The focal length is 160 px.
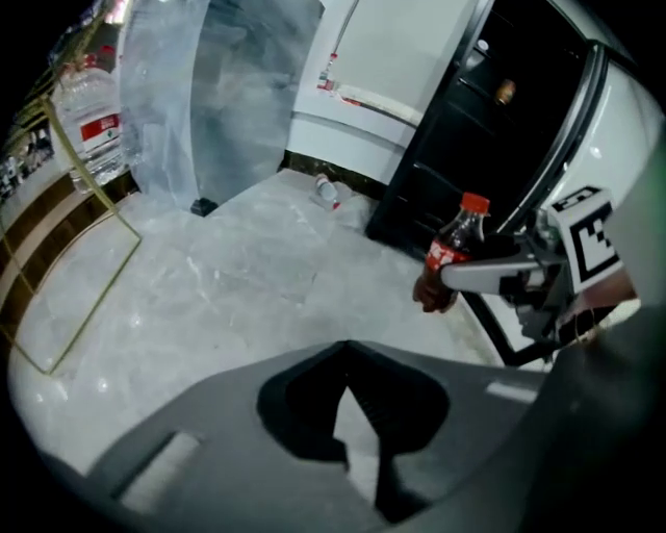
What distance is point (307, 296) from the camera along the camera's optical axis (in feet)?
1.21

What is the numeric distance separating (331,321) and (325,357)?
274mm

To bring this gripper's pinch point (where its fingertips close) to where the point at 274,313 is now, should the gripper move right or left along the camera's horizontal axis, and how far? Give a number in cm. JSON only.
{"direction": "left", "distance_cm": 15.0}

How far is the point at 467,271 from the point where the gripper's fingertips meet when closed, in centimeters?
12.1

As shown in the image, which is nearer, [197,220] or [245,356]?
[245,356]

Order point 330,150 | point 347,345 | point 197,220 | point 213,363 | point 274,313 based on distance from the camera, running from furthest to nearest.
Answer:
1. point 330,150
2. point 197,220
3. point 274,313
4. point 213,363
5. point 347,345

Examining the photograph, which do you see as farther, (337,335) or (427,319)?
(427,319)

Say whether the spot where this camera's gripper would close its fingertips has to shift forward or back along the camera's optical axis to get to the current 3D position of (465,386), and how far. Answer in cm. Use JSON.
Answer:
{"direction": "back", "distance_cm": 7.1}

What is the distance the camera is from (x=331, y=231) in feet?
1.85

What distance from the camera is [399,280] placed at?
49.1 centimetres

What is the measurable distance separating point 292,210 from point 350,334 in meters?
0.49

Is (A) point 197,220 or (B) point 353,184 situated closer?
(A) point 197,220

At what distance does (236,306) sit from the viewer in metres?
0.30

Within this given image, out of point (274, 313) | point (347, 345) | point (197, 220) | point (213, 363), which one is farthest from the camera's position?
point (197, 220)

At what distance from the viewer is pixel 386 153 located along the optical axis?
63.2 centimetres

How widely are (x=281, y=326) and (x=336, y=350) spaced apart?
254mm

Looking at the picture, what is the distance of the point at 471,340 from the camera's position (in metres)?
0.39

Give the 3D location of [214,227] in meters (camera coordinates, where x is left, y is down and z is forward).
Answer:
(0.399, -0.108, 0.418)

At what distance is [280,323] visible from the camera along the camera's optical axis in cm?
30.4

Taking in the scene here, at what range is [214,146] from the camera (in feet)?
1.08

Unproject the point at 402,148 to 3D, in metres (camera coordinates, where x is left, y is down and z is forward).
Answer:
(-0.284, -0.517, 0.597)

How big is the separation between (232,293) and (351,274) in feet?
1.03

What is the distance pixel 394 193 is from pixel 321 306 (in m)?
0.39

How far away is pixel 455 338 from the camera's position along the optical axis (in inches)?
15.14

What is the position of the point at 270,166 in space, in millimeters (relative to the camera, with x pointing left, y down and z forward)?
(348, -476, 673)

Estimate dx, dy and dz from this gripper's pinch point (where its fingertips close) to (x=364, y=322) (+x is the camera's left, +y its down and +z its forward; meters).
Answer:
(-0.052, 0.094, 0.251)

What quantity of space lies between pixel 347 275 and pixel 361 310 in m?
0.11
